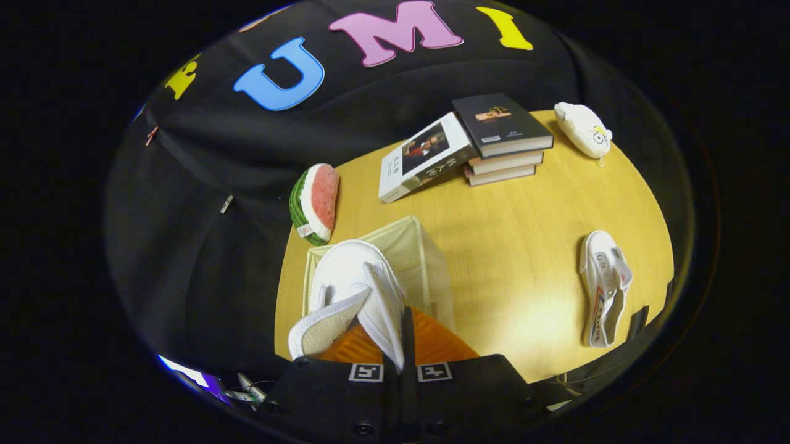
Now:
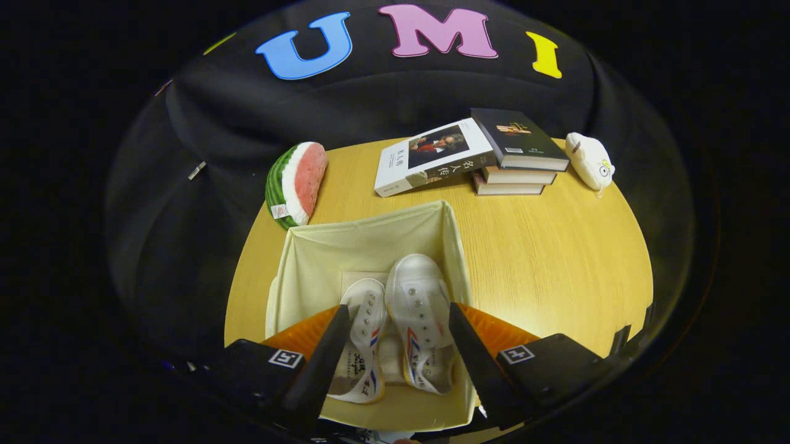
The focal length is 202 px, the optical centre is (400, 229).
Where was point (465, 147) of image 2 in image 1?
[446, 145]
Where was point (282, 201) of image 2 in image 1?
[305, 221]
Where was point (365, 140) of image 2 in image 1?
[369, 149]
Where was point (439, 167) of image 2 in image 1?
[426, 169]
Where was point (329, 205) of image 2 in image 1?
[346, 217]
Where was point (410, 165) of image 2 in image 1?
[403, 171]
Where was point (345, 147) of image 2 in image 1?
[353, 160]
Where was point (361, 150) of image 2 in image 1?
[366, 160]
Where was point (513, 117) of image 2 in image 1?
[494, 101]
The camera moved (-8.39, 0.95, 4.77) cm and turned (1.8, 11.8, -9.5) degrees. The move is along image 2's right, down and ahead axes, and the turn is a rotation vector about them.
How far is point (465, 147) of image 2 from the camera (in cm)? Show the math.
Same point in image 1: (446, 145)
Lens distortion: too large to triangulate
Depth by eye ≈ 35.8 cm
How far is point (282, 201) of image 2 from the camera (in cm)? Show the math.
Same point in image 1: (305, 221)
Lens distortion: too large to triangulate
Depth by eye ≈ 40.3 cm
